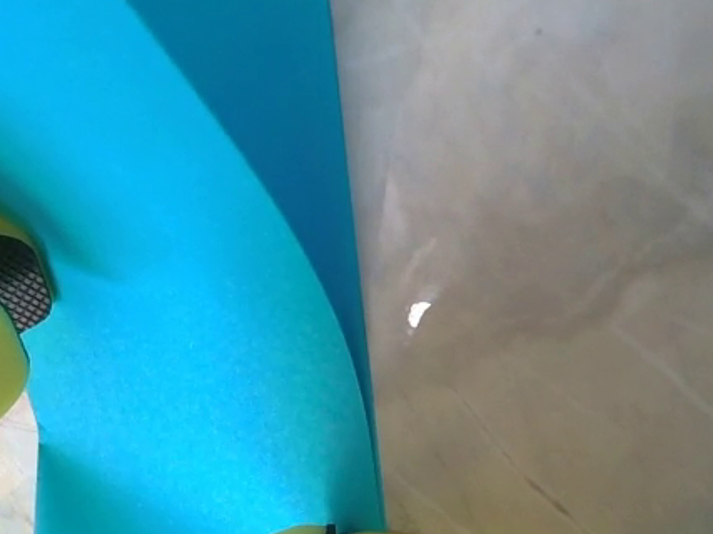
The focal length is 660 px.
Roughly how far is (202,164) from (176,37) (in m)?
0.013

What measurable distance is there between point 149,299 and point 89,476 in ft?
0.216

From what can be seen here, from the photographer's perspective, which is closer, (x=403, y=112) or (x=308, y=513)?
(x=403, y=112)

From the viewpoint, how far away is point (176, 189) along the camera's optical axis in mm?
75

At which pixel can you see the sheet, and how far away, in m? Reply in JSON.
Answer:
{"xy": [177, 324], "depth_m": 0.089}

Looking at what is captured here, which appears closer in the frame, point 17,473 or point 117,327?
point 117,327

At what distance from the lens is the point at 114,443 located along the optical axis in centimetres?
12.1

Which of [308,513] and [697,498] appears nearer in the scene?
[697,498]

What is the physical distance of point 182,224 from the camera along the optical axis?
0.078 meters

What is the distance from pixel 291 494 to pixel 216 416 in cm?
1.6

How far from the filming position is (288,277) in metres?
0.071

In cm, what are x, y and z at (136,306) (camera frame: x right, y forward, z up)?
(-3.2, 9.4, -0.6)

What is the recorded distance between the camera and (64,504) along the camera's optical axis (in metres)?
0.144

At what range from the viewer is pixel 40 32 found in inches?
3.08

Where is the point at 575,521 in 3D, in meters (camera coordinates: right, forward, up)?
(0.022, 0.063, -0.025)

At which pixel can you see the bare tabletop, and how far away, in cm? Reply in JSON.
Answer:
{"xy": [611, 244], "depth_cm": 5.0}

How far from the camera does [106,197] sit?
86 millimetres

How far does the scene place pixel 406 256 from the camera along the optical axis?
0.205 ft
